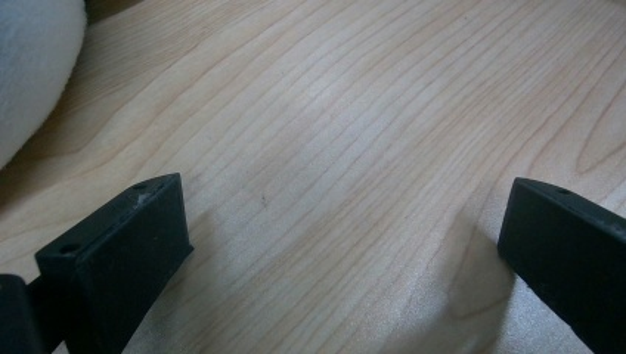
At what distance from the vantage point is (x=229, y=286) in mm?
91

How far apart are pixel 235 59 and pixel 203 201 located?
0.196 feet

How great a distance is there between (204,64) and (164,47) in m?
0.020

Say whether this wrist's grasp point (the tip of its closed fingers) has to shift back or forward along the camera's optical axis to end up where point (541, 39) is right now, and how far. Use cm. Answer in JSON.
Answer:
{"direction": "forward", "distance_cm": 1.9}

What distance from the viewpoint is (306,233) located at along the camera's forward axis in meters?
0.098

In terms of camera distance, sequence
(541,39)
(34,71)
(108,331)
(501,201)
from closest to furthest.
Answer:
(108,331), (34,71), (501,201), (541,39)

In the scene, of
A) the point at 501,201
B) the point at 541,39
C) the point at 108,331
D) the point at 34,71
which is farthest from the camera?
the point at 541,39

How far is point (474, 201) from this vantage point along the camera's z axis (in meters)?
0.103

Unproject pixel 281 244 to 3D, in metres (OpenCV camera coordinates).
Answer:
(-0.010, 0.020, 0.096)

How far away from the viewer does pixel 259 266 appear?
0.307ft

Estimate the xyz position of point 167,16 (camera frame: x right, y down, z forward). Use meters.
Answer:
(-0.062, -0.069, 0.136)

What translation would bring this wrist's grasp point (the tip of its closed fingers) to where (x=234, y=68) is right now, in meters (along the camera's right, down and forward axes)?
(-0.040, -0.050, 0.011)

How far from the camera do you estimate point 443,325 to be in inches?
3.45

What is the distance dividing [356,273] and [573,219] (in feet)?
0.174

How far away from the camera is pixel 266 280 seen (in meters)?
0.092

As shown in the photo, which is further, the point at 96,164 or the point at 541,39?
the point at 541,39

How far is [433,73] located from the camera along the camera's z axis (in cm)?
12.4

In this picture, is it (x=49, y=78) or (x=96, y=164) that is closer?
(x=49, y=78)

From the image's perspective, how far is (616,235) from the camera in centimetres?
5.7

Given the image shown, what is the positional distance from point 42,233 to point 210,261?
0.053 m

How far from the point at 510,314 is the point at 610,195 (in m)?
0.056

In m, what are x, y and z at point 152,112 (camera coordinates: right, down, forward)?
(-0.058, -0.023, 0.115)

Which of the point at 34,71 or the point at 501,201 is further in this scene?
the point at 501,201

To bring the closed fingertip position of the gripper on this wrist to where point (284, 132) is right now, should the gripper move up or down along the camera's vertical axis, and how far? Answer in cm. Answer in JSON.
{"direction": "up", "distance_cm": 2.3}

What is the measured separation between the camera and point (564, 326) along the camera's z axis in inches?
3.47

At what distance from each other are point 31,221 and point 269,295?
0.078 metres

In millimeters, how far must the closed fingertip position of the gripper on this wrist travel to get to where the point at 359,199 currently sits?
12
